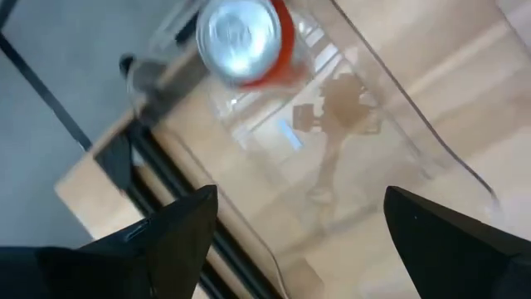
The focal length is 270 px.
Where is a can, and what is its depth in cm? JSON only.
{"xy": [246, 27], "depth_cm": 16.4}
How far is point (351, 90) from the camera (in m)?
0.274
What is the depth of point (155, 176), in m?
0.344
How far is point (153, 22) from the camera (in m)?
1.043
